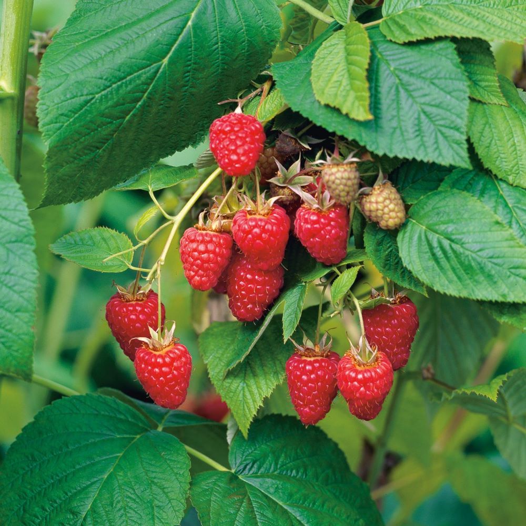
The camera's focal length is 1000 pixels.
Operator: What's the camera's distance to the ripe red raspberry located at (164, 369)? Report lengths in cm. Answer in a sentence.
Robot: The distance between the camera and the ripe red raspberry located at (164, 369) comes out to 36.3 centimeters.
Operator: How far does the camera sit from the cluster of raspberries located at (262, 277)? Report lengths in cm. Answer in a sentence.
Robot: The image puts the cluster of raspberries located at (262, 277) at a depth of 36.6 centimeters.
Operator: Estimate the distance between the camera and the unripe yellow-green raspberry located at (384, 206). Report lengths in cm. Answer in a sentence.
Robot: The range from the camera to the unripe yellow-green raspberry located at (384, 206) is 34.7 centimeters.
Operator: Estimate the distance between the camera and the spot at pixel (388, 343). Report lengths in cm. Answer in a sentence.
Robot: The spot at pixel (388, 343) has a depth from the camera of 37.3 centimeters.
